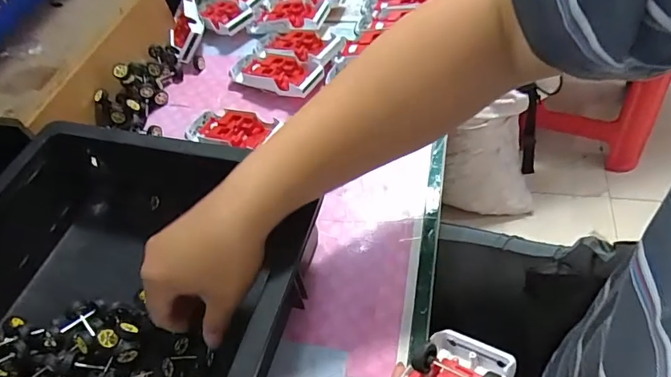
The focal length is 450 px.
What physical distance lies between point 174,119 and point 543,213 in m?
1.039

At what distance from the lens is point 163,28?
2.278 ft

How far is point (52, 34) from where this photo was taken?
553mm

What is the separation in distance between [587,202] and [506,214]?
0.227m

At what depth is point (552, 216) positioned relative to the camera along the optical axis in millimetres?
1233

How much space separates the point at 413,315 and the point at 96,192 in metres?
0.368

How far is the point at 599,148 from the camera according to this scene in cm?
131.0

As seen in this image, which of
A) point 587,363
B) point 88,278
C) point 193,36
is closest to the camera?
point 587,363

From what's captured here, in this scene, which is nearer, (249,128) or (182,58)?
(249,128)

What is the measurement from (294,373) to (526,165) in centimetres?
100.5

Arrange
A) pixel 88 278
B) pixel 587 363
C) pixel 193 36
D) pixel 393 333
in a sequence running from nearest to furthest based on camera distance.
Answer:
pixel 587 363 < pixel 393 333 < pixel 88 278 < pixel 193 36

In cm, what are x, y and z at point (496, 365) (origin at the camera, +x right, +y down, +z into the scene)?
(10.4, 11.4, 29.0)

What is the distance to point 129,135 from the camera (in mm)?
439

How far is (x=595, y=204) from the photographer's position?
1236mm

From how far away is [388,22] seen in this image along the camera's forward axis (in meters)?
0.613

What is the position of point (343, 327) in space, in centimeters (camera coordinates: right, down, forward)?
(0.7, 12.2, 39.4)

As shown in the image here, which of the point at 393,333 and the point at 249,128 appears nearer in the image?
the point at 393,333

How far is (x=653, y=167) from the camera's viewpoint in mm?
1227

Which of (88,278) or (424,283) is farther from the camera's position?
(88,278)

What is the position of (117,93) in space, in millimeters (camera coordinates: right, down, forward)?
(-284, -124, 586)

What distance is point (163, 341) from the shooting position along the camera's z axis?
15.18 inches

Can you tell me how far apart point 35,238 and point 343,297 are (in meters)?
0.325

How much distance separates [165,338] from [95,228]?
177 millimetres
